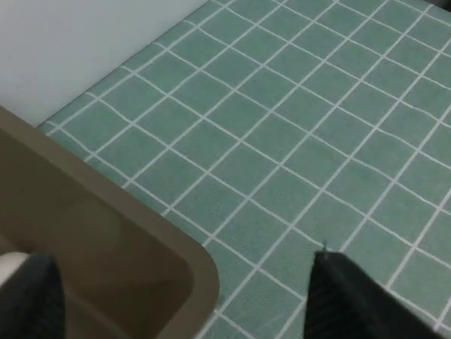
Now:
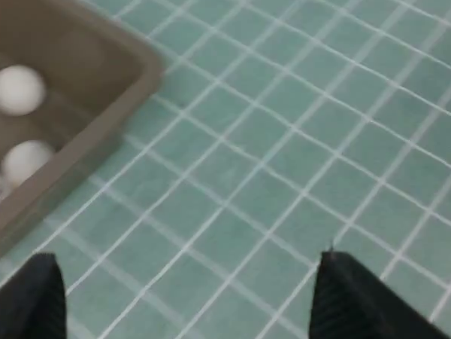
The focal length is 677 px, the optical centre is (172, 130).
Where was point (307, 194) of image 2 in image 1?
out of view
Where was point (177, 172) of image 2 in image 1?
out of view
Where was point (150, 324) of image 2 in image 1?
out of view
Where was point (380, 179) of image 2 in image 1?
out of view
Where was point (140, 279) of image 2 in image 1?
out of view
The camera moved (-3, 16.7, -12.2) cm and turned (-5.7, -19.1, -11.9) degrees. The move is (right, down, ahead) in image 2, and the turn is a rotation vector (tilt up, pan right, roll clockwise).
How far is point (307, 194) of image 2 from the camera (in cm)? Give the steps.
In image 1: out of view, so can't triangulate
Depth by eye ≈ 47.0 cm
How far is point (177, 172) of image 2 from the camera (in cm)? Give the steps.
In image 1: out of view, so can't triangulate
Depth by eye ≈ 48.2 cm
